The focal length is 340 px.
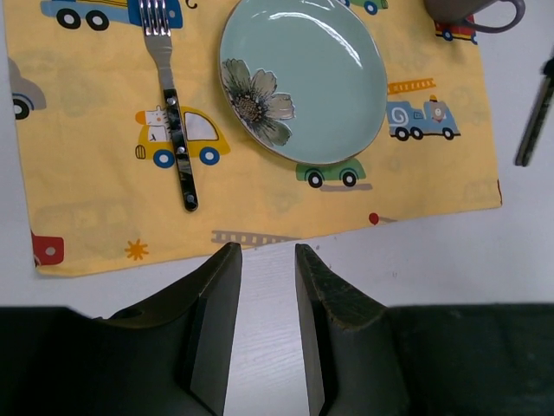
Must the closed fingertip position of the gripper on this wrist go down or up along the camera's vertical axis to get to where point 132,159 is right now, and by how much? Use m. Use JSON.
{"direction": "up", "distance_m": 0.065}

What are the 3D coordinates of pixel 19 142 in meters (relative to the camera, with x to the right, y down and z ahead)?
(-0.216, -0.058, 0.278)

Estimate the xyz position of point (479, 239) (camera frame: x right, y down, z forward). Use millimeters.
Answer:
(274, 37, 460)

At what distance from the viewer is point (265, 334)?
0.343m

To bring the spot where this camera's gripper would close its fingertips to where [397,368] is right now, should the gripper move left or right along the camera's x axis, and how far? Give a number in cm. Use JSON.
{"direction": "right", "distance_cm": 1.8}

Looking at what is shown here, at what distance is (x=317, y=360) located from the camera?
0.077m

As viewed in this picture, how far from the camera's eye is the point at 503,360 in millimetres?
31

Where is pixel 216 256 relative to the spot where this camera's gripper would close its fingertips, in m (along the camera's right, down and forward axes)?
(-0.017, 0.000, -0.025)

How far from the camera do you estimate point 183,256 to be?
0.318 meters

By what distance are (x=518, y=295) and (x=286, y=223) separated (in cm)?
37.5

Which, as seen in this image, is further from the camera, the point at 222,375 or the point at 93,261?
the point at 93,261

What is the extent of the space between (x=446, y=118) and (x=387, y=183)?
0.451ft

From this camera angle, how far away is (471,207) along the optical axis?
0.458m

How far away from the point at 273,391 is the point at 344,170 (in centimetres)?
24.8

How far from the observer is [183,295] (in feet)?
0.288

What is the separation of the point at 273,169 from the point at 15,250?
237 millimetres

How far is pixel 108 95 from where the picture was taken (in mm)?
304

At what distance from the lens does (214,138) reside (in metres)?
0.336

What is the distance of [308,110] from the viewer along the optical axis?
1.221 feet

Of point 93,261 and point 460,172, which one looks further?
point 460,172

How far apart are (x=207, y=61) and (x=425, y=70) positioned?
0.289 metres

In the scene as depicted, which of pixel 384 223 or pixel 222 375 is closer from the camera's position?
pixel 222 375

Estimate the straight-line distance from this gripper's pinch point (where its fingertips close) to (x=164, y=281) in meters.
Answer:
0.195

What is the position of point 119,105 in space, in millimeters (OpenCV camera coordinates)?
(-146, -98, 307)

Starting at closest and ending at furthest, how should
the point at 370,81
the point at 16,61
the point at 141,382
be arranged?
the point at 141,382 → the point at 16,61 → the point at 370,81

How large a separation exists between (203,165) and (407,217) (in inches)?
9.95

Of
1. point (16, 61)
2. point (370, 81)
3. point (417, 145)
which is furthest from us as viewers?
point (417, 145)
